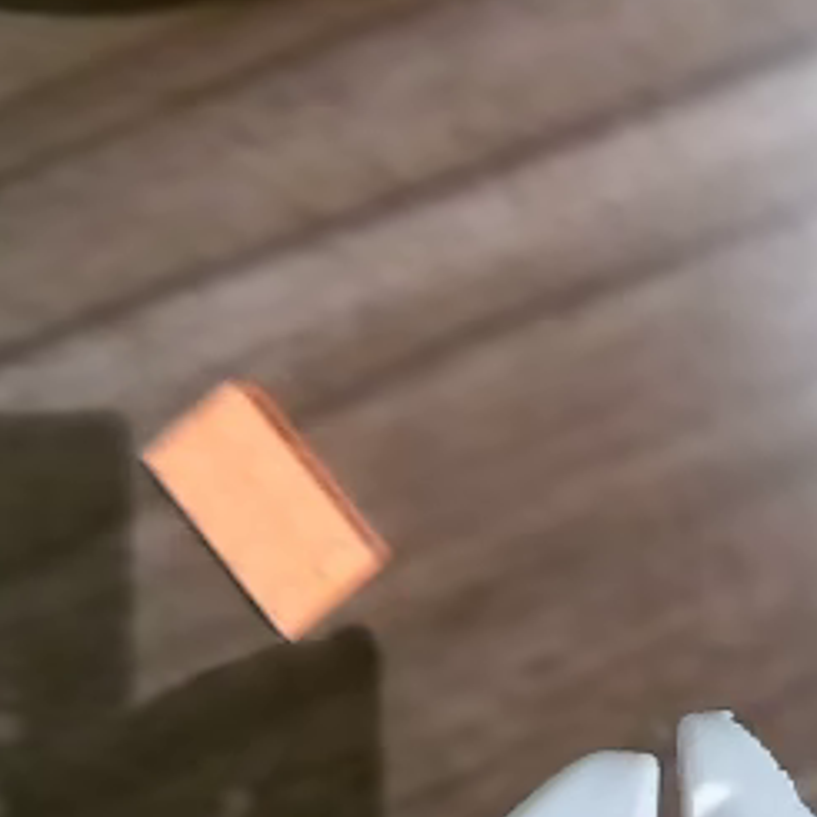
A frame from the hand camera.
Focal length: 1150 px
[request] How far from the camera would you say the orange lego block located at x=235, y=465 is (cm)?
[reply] roughly 17.3 centimeters
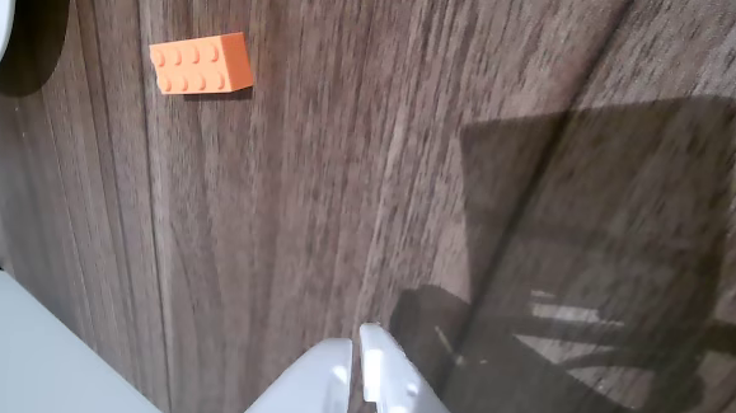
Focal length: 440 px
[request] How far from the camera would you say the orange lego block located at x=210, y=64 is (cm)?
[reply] roughly 13.9 centimeters
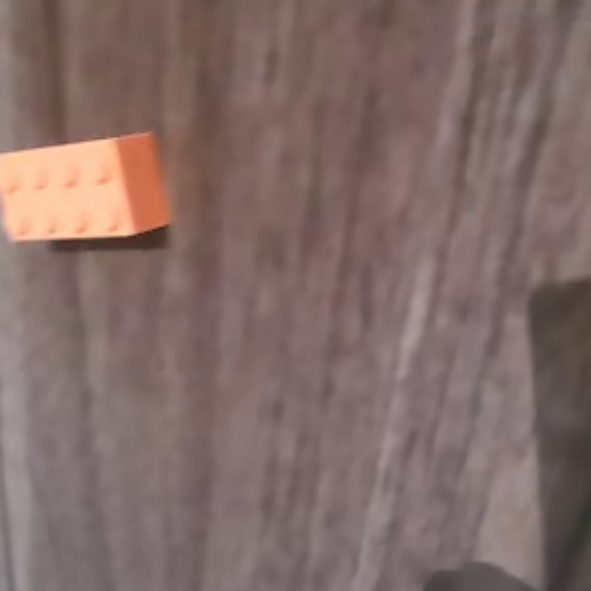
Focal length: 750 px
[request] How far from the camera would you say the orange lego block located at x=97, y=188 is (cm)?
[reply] roughly 13.8 centimeters
